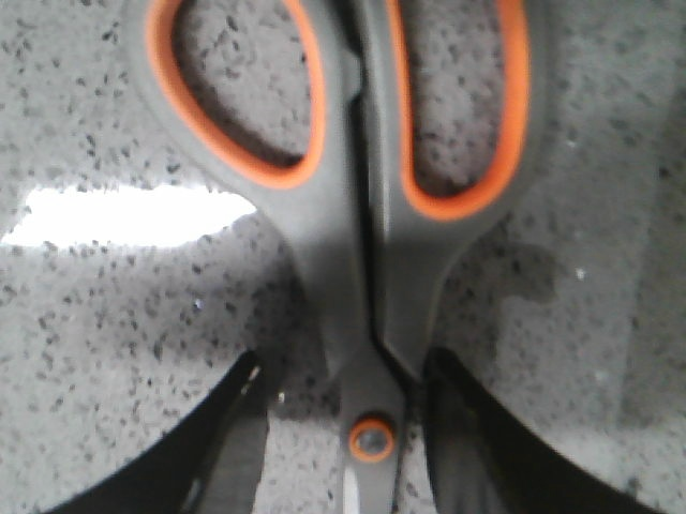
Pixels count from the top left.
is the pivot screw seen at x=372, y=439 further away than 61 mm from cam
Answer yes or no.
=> yes
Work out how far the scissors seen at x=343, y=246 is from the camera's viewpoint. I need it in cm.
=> Roughly 10.8 cm.
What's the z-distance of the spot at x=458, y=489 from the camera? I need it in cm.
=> It's 8.8 cm away.
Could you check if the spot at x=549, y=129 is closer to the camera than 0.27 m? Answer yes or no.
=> yes
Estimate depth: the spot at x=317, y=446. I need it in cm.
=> About 13.6 cm.
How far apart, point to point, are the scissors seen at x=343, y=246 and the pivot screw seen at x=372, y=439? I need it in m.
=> The distance is about 0.046 m.
